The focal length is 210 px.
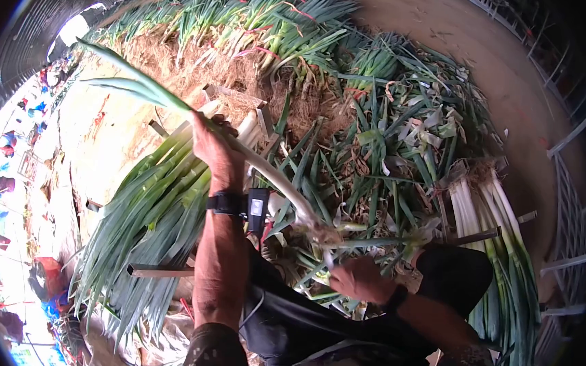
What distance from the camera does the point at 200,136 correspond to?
12.96 inches

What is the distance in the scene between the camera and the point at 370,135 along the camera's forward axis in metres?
0.859

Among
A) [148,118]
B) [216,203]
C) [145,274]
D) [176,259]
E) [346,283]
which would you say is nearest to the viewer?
[216,203]

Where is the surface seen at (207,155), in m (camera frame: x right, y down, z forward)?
(-0.142, -0.047, 0.328)

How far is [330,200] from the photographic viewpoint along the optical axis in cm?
86.1

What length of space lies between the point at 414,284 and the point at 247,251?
2.395 feet

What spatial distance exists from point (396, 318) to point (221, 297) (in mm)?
315

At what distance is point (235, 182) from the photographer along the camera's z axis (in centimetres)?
33.3

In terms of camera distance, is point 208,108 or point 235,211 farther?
point 208,108

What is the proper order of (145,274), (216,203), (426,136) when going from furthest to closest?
(426,136), (145,274), (216,203)

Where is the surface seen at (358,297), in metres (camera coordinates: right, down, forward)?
(0.126, 0.215, 0.342)

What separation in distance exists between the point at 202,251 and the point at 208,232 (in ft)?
0.106

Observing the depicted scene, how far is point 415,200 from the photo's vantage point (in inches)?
29.82

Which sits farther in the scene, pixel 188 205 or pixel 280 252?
pixel 280 252

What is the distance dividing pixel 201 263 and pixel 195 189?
333 mm

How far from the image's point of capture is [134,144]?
1106mm

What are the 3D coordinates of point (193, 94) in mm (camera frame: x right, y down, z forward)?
(-675, -612, 1225)

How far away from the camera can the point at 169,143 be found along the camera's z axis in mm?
633

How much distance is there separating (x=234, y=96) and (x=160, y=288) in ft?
2.293

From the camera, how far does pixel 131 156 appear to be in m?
1.077

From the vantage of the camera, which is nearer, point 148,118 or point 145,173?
point 145,173

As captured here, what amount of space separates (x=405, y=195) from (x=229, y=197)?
0.727 metres

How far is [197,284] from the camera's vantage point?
0.268 m
